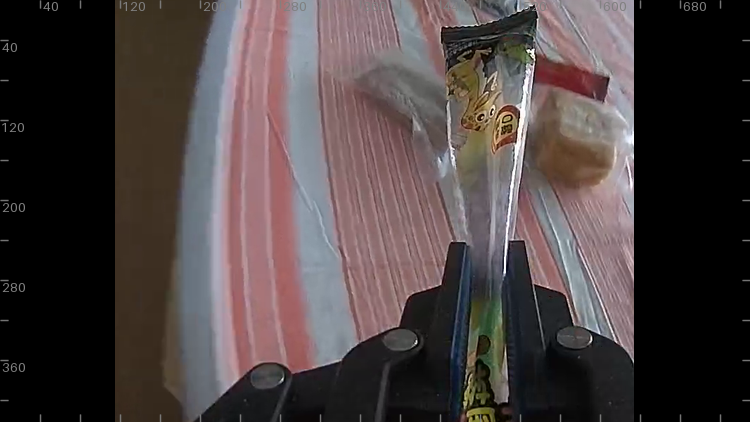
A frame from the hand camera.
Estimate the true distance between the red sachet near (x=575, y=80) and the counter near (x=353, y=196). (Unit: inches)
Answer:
9.9 inches
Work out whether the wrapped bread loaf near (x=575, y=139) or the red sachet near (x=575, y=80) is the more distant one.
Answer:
the red sachet
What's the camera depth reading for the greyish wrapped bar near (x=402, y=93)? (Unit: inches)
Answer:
14.6 inches
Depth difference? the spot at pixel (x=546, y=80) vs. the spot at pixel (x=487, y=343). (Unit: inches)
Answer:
10.9 inches
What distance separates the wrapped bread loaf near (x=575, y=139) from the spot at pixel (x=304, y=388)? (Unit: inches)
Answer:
12.6 inches
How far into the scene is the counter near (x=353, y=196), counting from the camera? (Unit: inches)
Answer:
12.1 inches
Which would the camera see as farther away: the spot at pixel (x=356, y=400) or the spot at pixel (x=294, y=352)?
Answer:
the spot at pixel (x=294, y=352)
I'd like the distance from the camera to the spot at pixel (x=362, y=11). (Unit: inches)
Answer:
16.6 inches
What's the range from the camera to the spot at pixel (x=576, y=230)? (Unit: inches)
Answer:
13.3 inches
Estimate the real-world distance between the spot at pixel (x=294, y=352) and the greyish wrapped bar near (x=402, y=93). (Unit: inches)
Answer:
9.3 inches
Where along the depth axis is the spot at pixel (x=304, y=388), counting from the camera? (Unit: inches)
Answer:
3.2 inches
